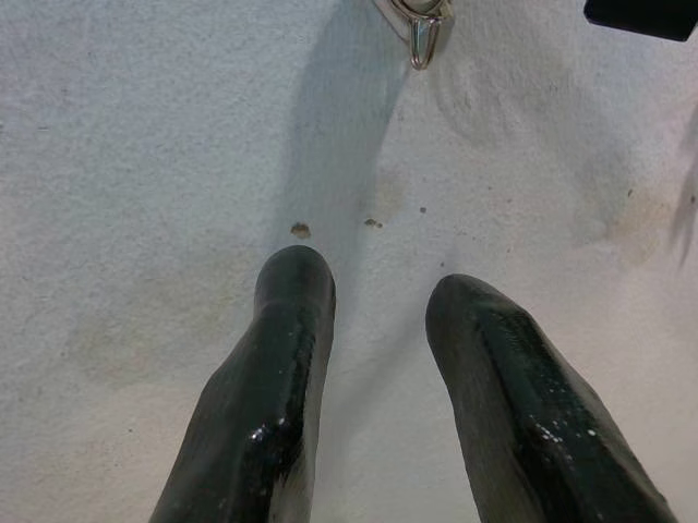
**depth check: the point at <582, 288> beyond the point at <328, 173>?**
Yes

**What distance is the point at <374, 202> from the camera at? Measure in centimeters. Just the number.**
21.0

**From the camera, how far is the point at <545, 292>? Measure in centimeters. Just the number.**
27.8

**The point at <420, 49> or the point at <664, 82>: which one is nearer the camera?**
point at <420, 49>

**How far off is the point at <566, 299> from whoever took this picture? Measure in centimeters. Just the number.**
28.9

